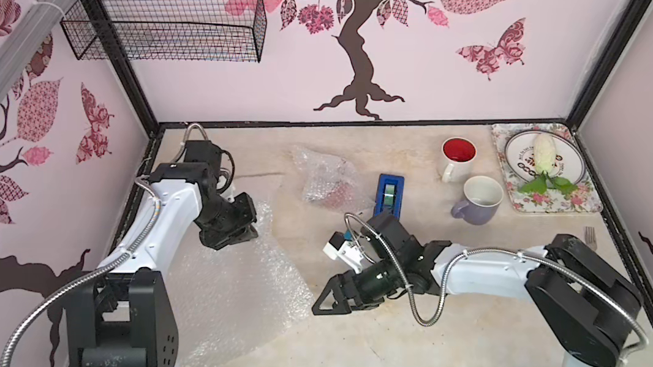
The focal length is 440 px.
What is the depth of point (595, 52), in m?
1.13
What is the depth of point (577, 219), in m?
1.04
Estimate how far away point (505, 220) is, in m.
1.05
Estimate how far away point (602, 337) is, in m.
0.47
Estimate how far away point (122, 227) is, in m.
1.08
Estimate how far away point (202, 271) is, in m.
0.92
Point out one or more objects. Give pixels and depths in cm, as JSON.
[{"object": "lavender mug", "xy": [483, 195], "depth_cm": 102.4}, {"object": "white green toy vegetable", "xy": [544, 147], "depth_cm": 112.7}, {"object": "floral placemat", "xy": [521, 201], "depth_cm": 106.3}, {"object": "white mug red interior", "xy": [457, 154], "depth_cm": 108.3}, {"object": "black wire basket", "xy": [218, 13], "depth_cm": 96.6}, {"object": "white decorated plate", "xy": [570, 162], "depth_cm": 112.9}]
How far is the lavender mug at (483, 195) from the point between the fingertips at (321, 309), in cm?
45.7
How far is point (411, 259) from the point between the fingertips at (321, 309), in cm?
21.4
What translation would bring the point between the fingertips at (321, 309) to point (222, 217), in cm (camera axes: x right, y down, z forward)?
-16.2, -18.0, -7.8
